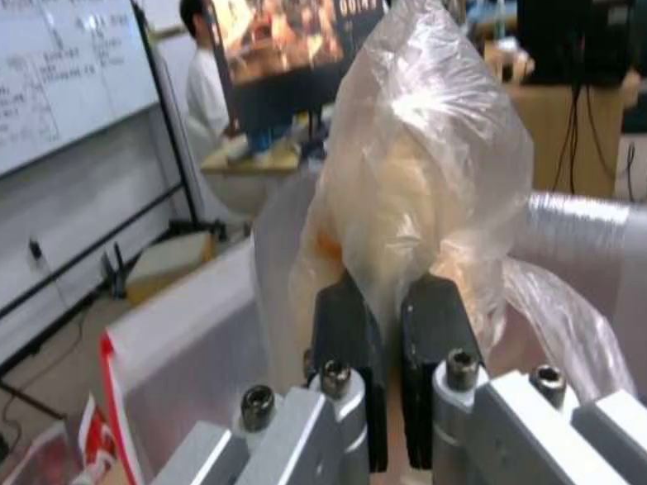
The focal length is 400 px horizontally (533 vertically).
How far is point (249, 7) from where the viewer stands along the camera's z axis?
1250 millimetres

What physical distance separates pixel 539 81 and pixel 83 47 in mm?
2276

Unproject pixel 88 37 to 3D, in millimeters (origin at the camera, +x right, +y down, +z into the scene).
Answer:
(-1290, -844, 2266)

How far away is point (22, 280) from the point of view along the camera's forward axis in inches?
87.68

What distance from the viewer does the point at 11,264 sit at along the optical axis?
218.1 cm

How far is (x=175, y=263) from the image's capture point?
5.994 feet

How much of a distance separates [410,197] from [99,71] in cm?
266.4

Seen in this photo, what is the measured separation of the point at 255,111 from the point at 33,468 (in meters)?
1.095

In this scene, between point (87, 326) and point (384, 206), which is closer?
point (384, 206)

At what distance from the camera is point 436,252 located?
12.4cm

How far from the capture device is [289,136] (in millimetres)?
1580

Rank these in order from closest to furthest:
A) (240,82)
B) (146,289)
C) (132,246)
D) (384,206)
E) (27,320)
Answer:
1. (384,206)
2. (240,82)
3. (146,289)
4. (27,320)
5. (132,246)

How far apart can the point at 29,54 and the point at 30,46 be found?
29 mm

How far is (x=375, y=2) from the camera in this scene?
136.2 cm

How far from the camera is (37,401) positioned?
188.8cm

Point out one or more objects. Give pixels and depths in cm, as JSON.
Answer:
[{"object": "bun bag", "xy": [417, 159], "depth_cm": 12.4}]

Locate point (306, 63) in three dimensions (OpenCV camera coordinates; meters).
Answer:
(-0.057, -0.446, 1.343)

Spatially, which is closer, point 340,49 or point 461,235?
point 461,235
